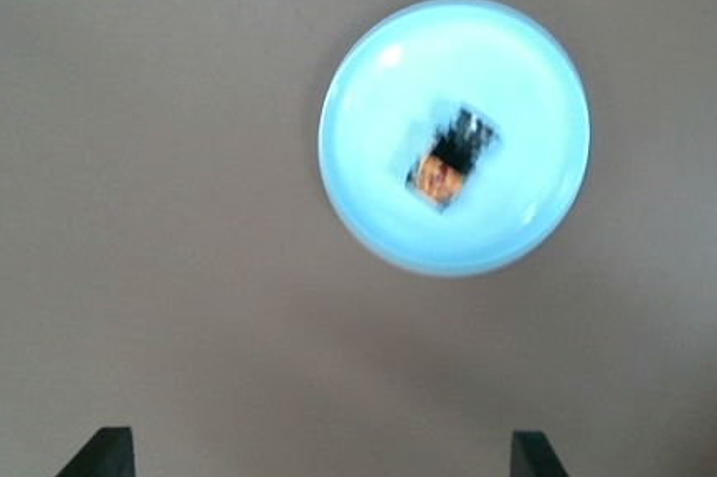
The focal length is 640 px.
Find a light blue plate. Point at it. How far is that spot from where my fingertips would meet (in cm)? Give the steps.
Where the fingertips would meet: at (321, 465), depth ≈ 16.4 cm
Light blue plate: at (443, 55), depth ≈ 44.4 cm
Forward = object depth - fingertip depth = 44.4 - 16.4 = 28.0 cm
Right of the fingertips ≈ 6.7 cm
Down from the fingertips ≈ -17.9 cm
Total distance = √(forward² + right² + down²) = √(28.0² + 6.7² + (-17.9)²) = 33.9 cm
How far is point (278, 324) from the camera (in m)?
0.495
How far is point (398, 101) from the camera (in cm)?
45.4
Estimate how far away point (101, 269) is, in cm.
49.2
